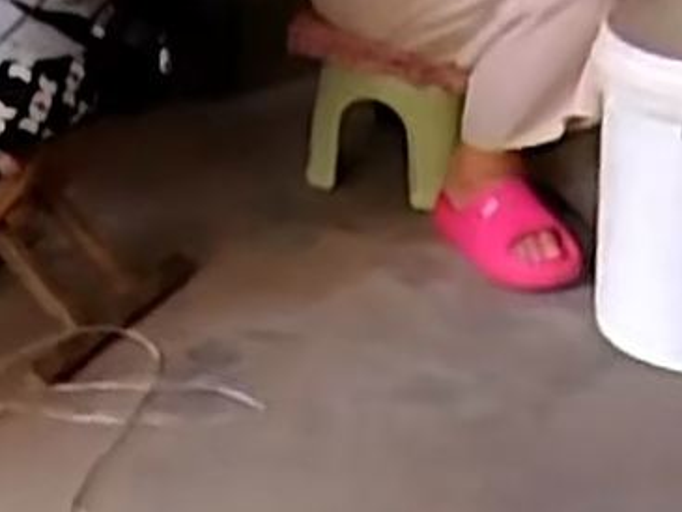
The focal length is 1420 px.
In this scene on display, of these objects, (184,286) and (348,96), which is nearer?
(184,286)

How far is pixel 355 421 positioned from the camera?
4.757ft

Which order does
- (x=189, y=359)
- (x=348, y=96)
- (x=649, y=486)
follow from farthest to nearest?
(x=348, y=96), (x=189, y=359), (x=649, y=486)

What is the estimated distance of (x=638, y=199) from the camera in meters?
1.547

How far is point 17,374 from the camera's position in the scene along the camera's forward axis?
4.820 ft

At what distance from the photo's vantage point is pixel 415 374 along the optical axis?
1.503 meters

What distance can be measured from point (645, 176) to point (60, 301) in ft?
2.030

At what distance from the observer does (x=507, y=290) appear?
1.630m

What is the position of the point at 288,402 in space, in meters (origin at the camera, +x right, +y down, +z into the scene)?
(-0.054, 0.150, 1.459)

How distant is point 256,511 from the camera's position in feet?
4.305

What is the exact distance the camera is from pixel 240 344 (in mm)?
1567

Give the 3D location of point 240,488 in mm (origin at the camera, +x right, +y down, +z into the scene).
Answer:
(-95, 221, 1340)

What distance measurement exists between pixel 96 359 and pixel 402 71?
0.505 metres

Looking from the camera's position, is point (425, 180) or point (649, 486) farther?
point (425, 180)

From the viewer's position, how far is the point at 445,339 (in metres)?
1.555

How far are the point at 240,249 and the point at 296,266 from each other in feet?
0.244

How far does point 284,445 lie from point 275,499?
0.080 m

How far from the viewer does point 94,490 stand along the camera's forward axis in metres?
1.269

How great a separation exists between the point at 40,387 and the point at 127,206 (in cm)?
30.1

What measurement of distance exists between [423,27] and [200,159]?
29.0 cm

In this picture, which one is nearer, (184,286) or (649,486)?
(649,486)

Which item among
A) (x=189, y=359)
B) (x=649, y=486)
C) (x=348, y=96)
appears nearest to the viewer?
(x=649, y=486)

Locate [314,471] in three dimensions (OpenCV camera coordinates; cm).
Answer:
(-2.5, 20.5, 135.1)
